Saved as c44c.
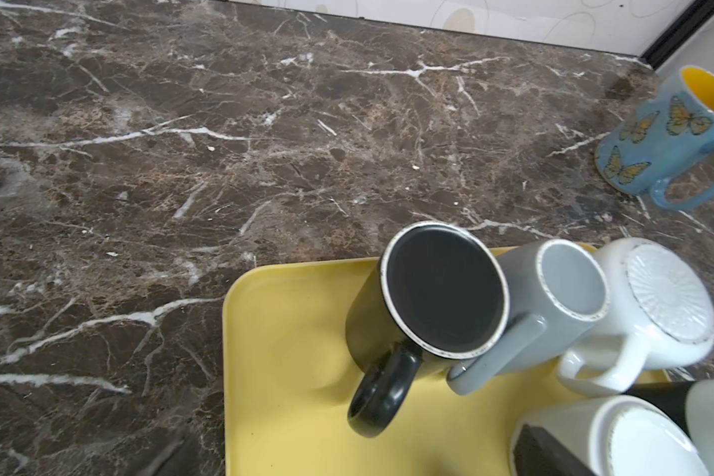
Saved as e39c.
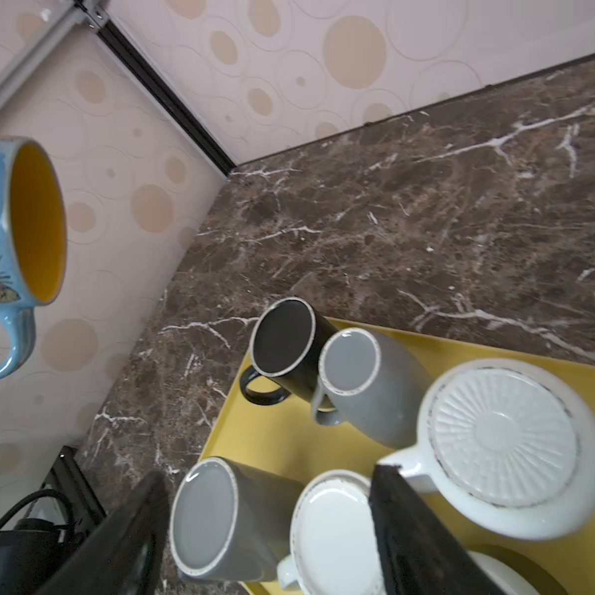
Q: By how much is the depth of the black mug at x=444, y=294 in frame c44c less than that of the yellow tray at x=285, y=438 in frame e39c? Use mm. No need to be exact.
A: 188 mm
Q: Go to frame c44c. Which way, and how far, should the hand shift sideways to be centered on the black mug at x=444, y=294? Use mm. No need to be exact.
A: 51 mm to the right
